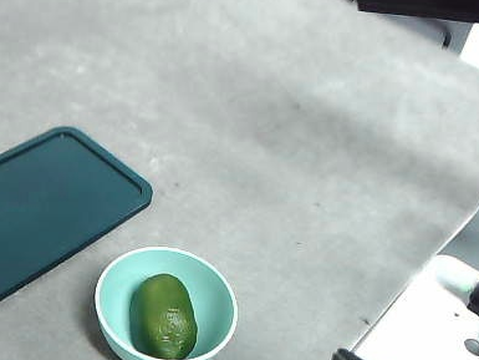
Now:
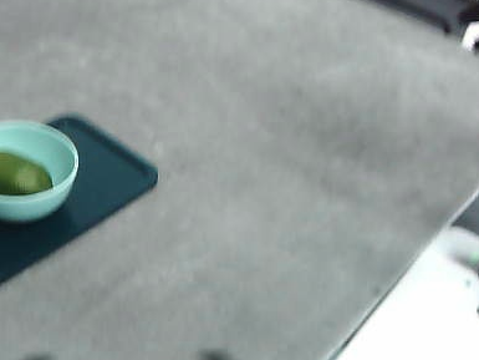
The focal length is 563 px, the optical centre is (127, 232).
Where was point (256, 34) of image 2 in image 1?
[257, 43]
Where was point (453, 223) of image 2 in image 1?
[441, 251]
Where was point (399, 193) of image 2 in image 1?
[393, 217]
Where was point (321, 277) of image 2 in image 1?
[312, 304]
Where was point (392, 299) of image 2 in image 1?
[381, 329]
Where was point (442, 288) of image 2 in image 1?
[431, 318]
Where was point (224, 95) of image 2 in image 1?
[222, 108]
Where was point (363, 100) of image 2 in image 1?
[361, 117]
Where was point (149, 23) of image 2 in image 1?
[149, 28]
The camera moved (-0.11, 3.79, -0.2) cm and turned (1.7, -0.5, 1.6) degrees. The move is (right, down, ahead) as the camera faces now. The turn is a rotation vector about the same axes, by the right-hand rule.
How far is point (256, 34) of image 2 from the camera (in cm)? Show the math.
Match in image 1: (257, 43)
Lens distortion: small
With the camera's turn undone = (257, 43) rotated by (-1.7, 0.5, -1.6) degrees = (256, 57)
Disparity in y = 57 − 34 = 23 px
Pixels from centre = 57 − 232 = -175 px
Depth = (focal length × move down − pixels from centre × move ahead) ÷ disparity = (563 × 3.79 − (-175) × (-0.2)) ÷ 23 = (2133.77 − 35) ÷ 23 = 2098.77 ÷ 23 = 91.3 cm
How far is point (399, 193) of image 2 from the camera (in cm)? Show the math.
Match in image 1: (393, 217)
Lens distortion: small
With the camera's turn undone = (393, 217) rotated by (-1.7, 0.5, -1.6) degrees = (399, 226)
Disparity in y = 226 − 193 = 33 px
Pixels from centre = 226 − 232 = -6 px
Depth = (focal length × move down − pixels from centre × move ahead) ÷ disparity = (563 × 3.79 − (-6) × (-0.2)) ÷ 33 = (2133.77 − 1.2) ÷ 33 = 2132.57 ÷ 33 = 64.6 cm
